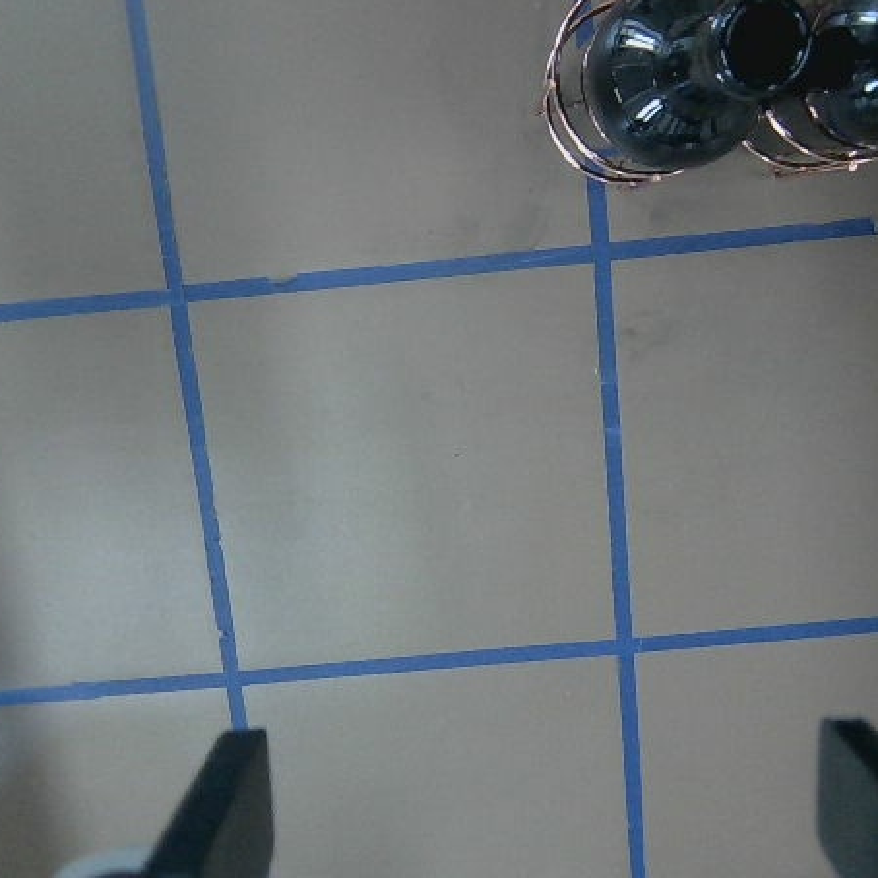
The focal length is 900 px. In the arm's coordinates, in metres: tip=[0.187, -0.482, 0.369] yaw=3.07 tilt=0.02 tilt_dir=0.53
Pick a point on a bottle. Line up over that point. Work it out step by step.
Bottle: at (685, 59)
Going straight down, the gripper lands at: (504, 433)
Offset right in the picture ≈ 0.061 m
Offset up in the picture ≈ 0.157 m
Picture right, in the arm's axes = (cos(yaw), sin(yaw)) = (cos(3.07), sin(3.07)) = (-0.997, 0.072)
Picture up, in the arm's axes = (-sin(yaw), cos(yaw)) = (-0.072, -0.997)
Move = offset right × picture right + offset up × picture up = 0.061 × (-0.997, 0.072) + 0.157 × (-0.072, -0.997) = (-0.072, -0.152) m
New position = tip + move = (0.187, -0.482) + (-0.072, -0.152) = (0.115, -0.634) m
Length of the move = √((-0.072)² + (-0.152)²) = 0.168 m
Lined up before the move (within 0.02 m)? 0.168 ≥ 0.02, so no
